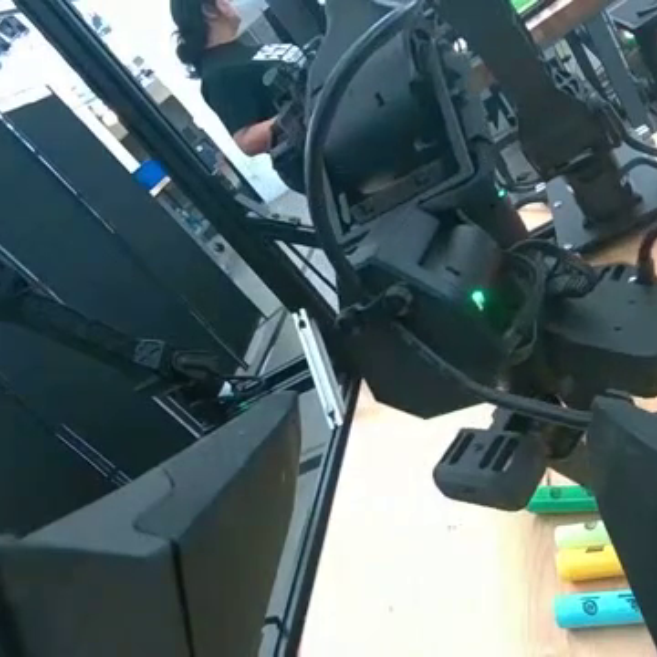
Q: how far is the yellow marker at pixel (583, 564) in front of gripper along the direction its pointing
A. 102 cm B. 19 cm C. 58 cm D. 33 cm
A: B.
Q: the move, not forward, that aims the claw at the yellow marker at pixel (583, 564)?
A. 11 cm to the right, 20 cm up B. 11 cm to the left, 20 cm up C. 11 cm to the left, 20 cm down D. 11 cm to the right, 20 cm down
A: D.
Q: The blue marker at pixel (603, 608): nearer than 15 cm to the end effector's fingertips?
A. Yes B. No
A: B.
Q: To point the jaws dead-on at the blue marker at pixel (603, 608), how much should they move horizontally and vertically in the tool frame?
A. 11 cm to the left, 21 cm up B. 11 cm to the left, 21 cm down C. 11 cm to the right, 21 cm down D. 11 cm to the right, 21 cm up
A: C.
